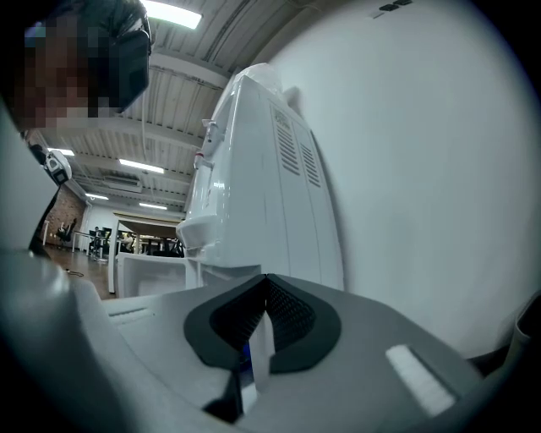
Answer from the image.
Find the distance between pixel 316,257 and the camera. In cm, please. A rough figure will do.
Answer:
Around 19 cm
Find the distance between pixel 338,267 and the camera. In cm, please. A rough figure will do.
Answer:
Around 24 cm
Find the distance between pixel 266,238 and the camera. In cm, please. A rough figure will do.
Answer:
Around 14 cm
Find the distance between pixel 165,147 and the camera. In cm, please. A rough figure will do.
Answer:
Around 250 cm
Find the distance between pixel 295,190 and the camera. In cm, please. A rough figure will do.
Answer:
Around 20 cm
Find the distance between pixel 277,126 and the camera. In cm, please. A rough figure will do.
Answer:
Around 23 cm
